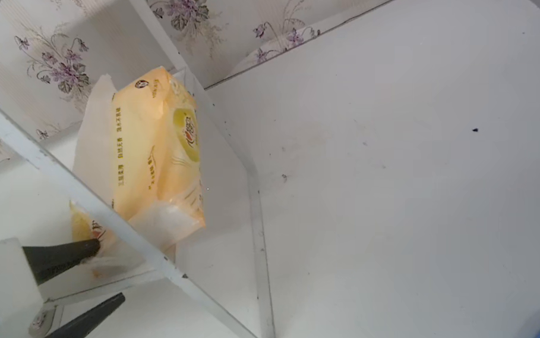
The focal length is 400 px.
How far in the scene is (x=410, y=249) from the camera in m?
0.380

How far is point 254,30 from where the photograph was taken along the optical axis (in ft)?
2.109

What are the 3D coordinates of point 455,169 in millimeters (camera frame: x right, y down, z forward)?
(163, -1, 407)

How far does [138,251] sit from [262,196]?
25.2cm

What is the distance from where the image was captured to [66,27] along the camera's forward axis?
1.922 feet

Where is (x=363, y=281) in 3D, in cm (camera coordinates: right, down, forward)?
(7.7, 9.0, 37.7)

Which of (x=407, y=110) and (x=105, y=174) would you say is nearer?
(x=105, y=174)

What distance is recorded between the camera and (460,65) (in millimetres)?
473

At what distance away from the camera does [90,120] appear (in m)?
0.257

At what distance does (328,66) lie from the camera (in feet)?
1.806

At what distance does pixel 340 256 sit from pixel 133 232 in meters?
0.232

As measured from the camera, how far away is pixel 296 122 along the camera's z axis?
0.515m

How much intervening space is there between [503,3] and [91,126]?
1.541 feet

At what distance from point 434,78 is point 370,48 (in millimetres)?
95

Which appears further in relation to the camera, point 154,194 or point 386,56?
point 386,56

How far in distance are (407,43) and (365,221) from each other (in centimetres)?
23.0

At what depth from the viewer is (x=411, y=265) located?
1.217ft

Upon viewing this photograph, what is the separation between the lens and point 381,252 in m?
0.387

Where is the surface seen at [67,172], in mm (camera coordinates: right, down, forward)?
(-97, 2, 177)

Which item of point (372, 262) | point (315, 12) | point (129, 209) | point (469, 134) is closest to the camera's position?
point (129, 209)

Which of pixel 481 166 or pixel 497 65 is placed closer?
pixel 481 166

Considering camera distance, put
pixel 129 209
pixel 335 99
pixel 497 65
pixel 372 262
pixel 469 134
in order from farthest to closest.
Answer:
pixel 335 99 → pixel 497 65 → pixel 469 134 → pixel 372 262 → pixel 129 209

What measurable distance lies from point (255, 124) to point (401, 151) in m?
0.186
